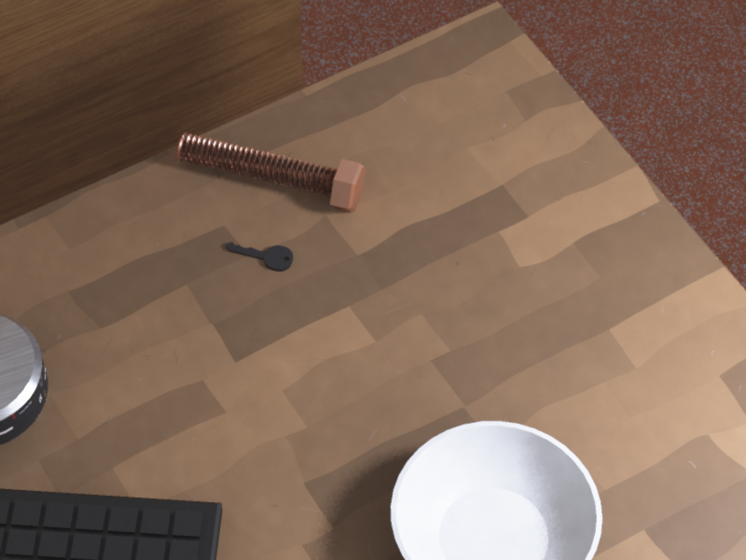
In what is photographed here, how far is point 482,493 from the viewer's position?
44.99 inches

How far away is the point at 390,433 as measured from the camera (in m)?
1.171

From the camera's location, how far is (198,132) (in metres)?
1.852

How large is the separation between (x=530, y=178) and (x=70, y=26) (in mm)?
537

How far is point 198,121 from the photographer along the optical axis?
1840mm

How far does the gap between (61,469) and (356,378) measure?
19.0cm

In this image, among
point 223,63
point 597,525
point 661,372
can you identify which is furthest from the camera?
point 223,63

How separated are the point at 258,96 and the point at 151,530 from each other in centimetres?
81.6

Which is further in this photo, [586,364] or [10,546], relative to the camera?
[586,364]

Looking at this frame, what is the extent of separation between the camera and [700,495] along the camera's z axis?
1147mm

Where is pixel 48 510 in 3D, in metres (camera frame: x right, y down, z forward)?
(-0.191, 0.135, 1.121)

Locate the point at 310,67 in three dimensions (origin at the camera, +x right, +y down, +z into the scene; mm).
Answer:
(-81, -277, 2494)

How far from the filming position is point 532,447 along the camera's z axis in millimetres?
1137

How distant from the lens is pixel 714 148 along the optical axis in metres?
2.419

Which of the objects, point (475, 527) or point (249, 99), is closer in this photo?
point (475, 527)

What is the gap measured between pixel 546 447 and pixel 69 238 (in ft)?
1.147

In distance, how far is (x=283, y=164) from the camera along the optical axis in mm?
1259
